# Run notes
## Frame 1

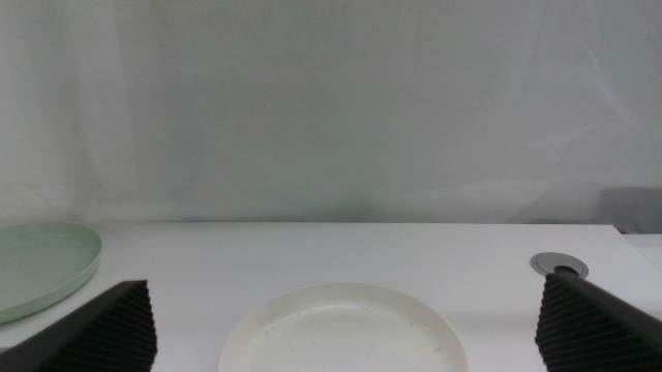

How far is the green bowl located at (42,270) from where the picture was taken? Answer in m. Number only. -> 0.516
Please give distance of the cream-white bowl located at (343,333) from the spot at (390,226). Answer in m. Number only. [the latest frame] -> 0.227
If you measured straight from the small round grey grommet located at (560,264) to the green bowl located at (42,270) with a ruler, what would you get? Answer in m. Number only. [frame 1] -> 0.566
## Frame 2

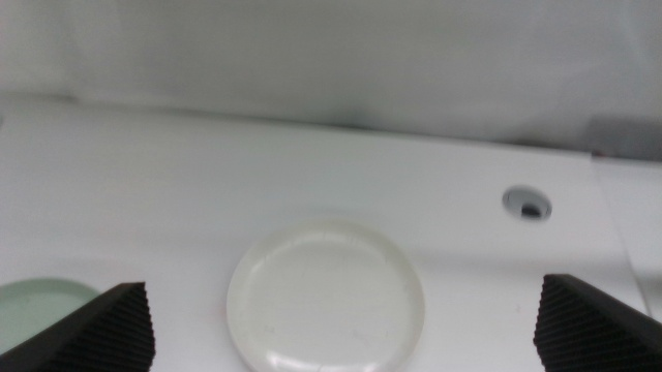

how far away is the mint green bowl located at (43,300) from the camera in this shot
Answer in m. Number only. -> 0.435
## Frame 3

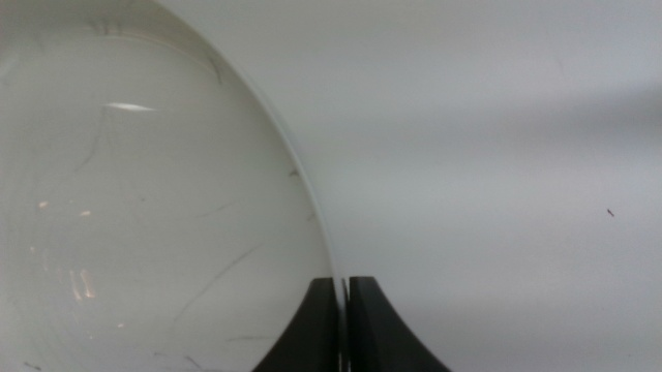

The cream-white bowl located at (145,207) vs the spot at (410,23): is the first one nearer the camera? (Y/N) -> Y
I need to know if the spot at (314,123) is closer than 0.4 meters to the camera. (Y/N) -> Y
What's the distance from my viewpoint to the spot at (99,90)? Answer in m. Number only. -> 0.116
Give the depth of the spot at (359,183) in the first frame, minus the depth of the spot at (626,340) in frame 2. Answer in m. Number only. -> 0.526
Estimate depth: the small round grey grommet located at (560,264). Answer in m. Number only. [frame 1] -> 0.508
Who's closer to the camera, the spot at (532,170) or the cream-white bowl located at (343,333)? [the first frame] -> cream-white bowl located at (343,333)
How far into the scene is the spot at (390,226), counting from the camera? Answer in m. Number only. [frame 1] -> 0.600
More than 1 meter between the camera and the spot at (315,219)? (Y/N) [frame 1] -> N
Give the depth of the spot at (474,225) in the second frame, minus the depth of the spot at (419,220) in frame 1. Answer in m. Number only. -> -0.107
